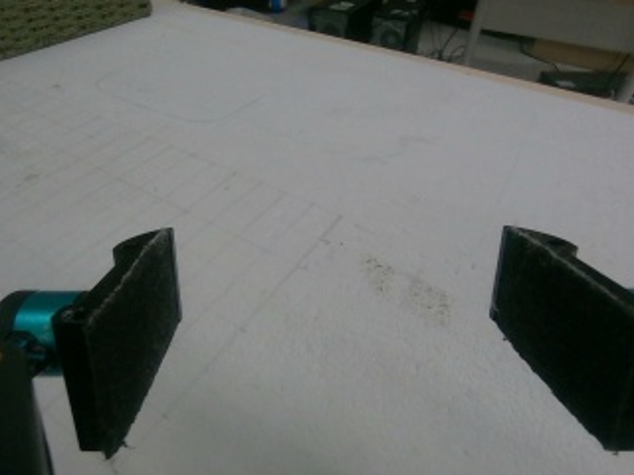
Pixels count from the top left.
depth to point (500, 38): 247.4 cm
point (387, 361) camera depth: 18.4 cm
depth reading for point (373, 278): 21.8 cm
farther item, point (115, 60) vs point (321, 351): point (115, 60)
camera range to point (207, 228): 23.8 cm
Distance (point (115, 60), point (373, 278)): 35.8 cm
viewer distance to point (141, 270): 8.0 cm
